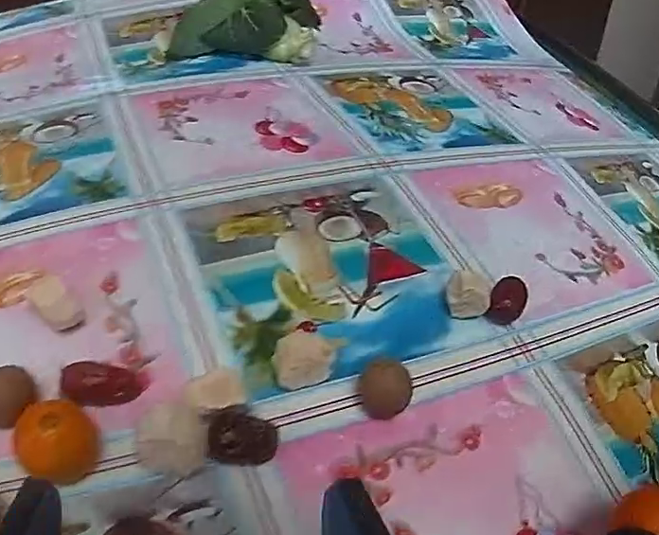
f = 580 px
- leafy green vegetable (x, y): (246,15)
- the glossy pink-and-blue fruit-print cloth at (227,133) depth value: 0.375 m
